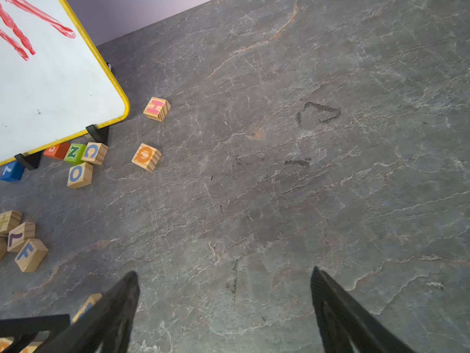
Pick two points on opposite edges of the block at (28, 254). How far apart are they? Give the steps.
True size: about 3.2 cm
Opposite edges: (21, 249), (40, 262)
Apparent size = sqrt((40 - 21)^2 + (262 - 249)^2) = 23 px
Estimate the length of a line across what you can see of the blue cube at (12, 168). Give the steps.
True size: about 3.4 cm
Opposite edges: (9, 181), (15, 161)
Apparent size = sqrt((15 - 9)^2 + (181 - 161)^2) = 21 px
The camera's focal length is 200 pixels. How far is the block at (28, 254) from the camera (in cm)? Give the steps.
Distance from the camera = focal length * true size / apparent size = 200 * 3.2 / 23 = 27.8 cm
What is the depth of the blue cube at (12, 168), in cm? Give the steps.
Distance from the camera = focal length * true size / apparent size = 200 * 3.4 / 21 = 32.4 cm
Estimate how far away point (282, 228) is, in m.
0.208
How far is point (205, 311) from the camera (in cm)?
20.0
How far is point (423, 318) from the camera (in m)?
0.156
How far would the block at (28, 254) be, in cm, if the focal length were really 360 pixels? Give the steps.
Distance from the camera = focal length * true size / apparent size = 360 * 3.2 / 23 = 50.1 cm
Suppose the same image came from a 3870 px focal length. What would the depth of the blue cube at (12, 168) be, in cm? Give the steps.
Distance from the camera = focal length * true size / apparent size = 3870 * 3.4 / 21 = 626.6 cm
